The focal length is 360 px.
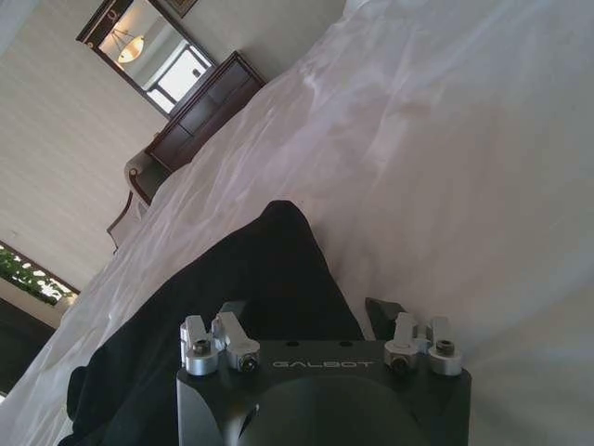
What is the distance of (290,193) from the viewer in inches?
15.75

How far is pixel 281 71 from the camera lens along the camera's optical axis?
3.37 m

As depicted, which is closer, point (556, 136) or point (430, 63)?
point (556, 136)

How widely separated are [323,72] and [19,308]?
17.071 feet

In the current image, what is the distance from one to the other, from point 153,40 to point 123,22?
0.26 meters

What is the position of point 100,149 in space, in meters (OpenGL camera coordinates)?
(-1.899, 0.758, -3.582)

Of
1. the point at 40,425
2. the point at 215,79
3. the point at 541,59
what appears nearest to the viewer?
the point at 541,59

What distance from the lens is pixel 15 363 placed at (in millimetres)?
4033

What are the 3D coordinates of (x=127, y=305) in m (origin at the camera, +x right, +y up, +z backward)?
(-0.234, -0.113, -0.515)

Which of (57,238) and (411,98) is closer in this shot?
(411,98)

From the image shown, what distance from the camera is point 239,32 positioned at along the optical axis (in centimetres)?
321.8

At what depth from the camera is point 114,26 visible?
3.10m

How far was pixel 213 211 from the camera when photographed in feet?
1.98

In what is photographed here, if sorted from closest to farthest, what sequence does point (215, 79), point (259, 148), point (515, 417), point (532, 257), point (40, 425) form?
point (515, 417) < point (532, 257) < point (40, 425) < point (259, 148) < point (215, 79)

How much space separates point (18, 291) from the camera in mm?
4520

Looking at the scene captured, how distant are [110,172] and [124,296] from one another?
357.1 centimetres

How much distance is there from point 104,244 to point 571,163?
446.6 cm

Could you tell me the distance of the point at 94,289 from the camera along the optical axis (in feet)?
3.03

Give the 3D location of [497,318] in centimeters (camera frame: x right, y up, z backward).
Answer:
(8.4, -3.8, -14.8)

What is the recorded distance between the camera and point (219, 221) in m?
0.53

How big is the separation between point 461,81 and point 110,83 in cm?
373.5

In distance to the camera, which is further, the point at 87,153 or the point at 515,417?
the point at 87,153

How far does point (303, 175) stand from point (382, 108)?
0.11 meters
